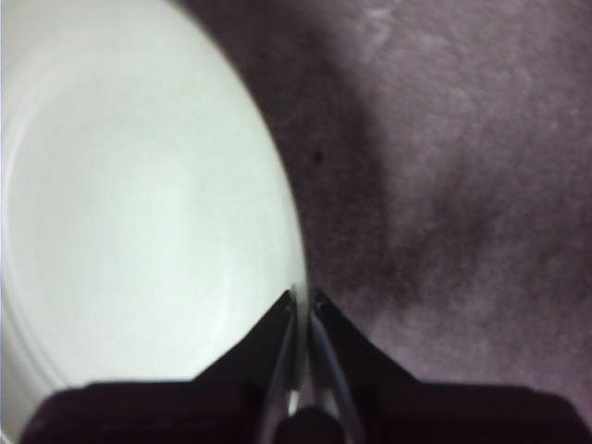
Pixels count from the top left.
The spot at (190, 240) lies at roughly six inches from the camera.
The distance between the lens and the spot at (475, 38) is five inches.
Depth-wise, of the spot at (423, 338) and the spot at (35, 64), the nearer is the spot at (423, 338).
The spot at (13, 125) lies at roughly seven inches from the camera.
Measured from the camera, the closer of the spot at (473, 26) and the plate seen at (140, 213) is the spot at (473, 26).
